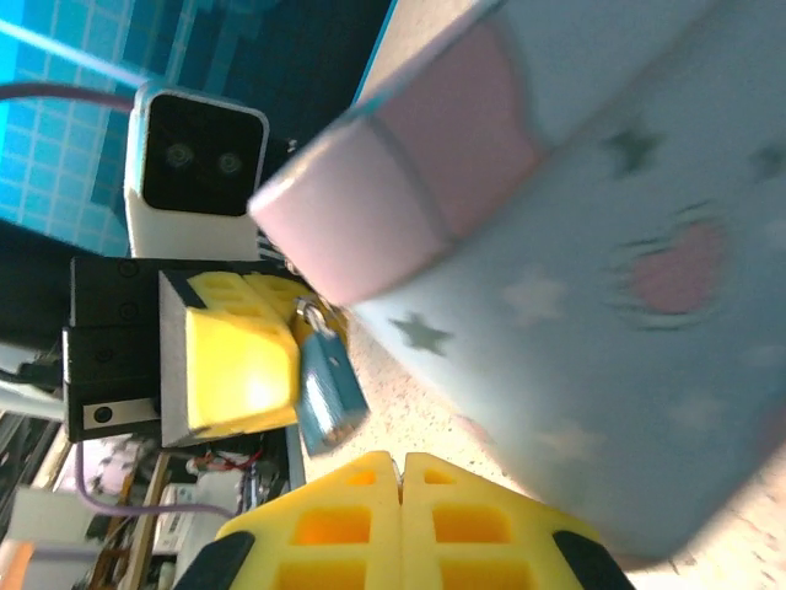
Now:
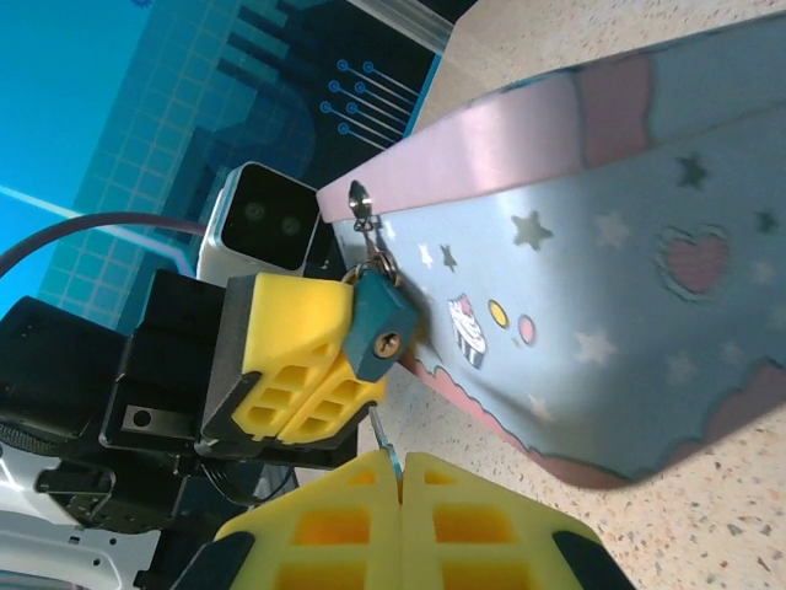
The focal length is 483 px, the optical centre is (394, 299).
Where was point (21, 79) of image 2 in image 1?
out of view
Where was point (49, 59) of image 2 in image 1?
out of view
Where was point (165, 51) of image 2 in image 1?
out of view
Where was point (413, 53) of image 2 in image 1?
out of view
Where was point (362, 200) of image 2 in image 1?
moved
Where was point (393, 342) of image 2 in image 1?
moved
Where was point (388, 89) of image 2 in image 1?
out of view
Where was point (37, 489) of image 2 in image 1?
out of view
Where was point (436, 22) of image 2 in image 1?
out of view
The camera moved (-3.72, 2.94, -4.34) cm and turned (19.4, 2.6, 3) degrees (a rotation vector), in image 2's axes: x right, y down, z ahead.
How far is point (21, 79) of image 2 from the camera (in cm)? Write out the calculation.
Same point in image 1: out of view, so can't triangulate
Depth by eye: about 64.8 cm
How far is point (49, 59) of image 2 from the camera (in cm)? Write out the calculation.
Same point in image 1: out of view, so can't triangulate
Depth by eye: about 65.6 cm
